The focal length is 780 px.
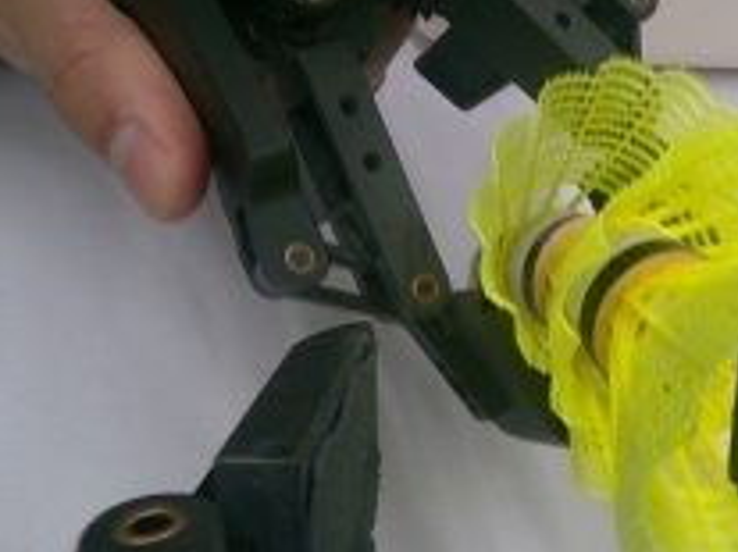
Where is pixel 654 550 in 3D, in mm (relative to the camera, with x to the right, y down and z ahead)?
(35, 34, 89)

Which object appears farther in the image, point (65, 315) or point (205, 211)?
point (205, 211)

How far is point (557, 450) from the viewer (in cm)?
20.5

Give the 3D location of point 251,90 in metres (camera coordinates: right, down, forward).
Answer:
(-0.018, -0.029, 0.130)

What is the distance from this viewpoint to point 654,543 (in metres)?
0.089

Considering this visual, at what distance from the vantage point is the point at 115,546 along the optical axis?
0.216ft

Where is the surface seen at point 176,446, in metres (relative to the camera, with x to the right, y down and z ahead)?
(-0.045, 0.041, 0.191)

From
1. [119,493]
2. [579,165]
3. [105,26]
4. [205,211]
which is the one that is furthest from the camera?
[205,211]

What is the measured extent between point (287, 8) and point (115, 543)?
0.093 meters

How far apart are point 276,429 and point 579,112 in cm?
7.5

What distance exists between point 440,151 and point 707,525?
0.187m

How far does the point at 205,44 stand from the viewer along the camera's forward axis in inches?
5.08

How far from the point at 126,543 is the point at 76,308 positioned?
15.1 cm

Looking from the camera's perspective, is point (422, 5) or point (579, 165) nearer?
point (579, 165)

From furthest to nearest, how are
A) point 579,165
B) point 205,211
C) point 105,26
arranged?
point 205,211, point 105,26, point 579,165

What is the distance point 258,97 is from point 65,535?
0.108 meters

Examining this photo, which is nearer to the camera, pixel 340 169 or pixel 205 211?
pixel 340 169

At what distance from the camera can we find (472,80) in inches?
7.38

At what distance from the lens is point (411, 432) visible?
0.663 ft

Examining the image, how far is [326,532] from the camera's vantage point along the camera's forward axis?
7.5 centimetres

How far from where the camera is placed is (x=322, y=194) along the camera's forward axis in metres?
0.142

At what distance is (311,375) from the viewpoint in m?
0.089

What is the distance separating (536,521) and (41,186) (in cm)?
16.0
